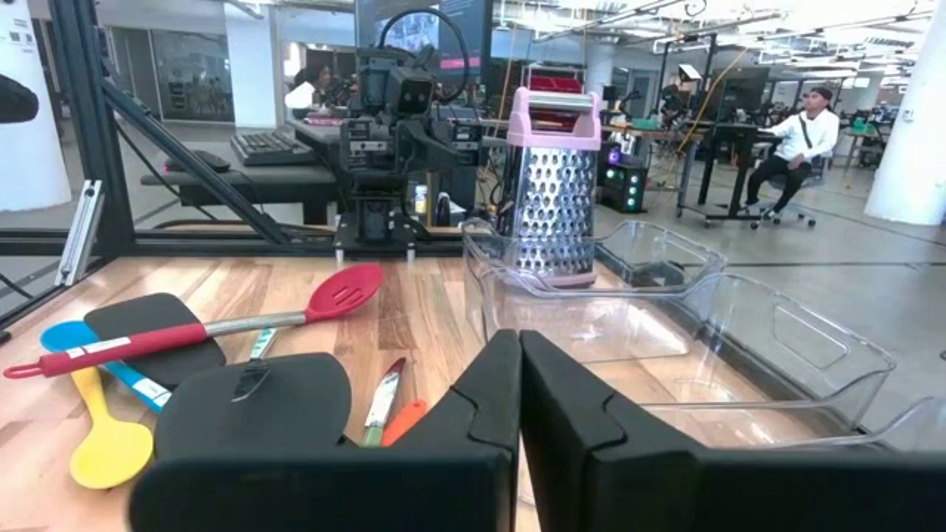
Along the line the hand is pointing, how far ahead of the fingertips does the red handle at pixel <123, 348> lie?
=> 0.236m in the pointing direction.
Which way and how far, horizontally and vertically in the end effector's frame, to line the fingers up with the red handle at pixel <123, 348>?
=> Move 0.291m to the left and 0.138m down.
